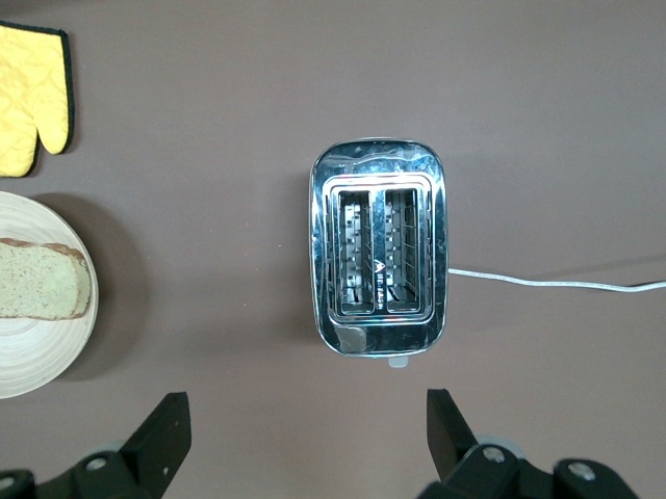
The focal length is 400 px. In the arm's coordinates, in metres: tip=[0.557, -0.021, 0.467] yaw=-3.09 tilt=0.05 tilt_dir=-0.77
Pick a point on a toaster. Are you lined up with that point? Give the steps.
Toaster: at (379, 251)
Spot straight below the gripper: (332, 283)
Offset right in the image ≈ 0.053 m
Offset up in the image ≈ 0.036 m
Image right, in the arm's axes = (cos(yaw), sin(yaw)) = (cos(-3.09), sin(-3.09)) = (-0.999, -0.052)
Image up, in the arm's axes = (-sin(yaw), cos(yaw)) = (0.052, -0.999)
Move = offset right * image right + offset up * image up = 0.053 * (-0.999, -0.052) + 0.036 * (0.052, -0.999) = (-0.051, -0.039) m
Target = tip + move = (0.557, -0.021) + (-0.051, -0.039) = (0.506, -0.060) m
Length of the move = sqrt((-0.051)^2 + (-0.039)^2) = 0.064 m
Lined up (within 0.02 m)? 0.064 >= 0.02, so no
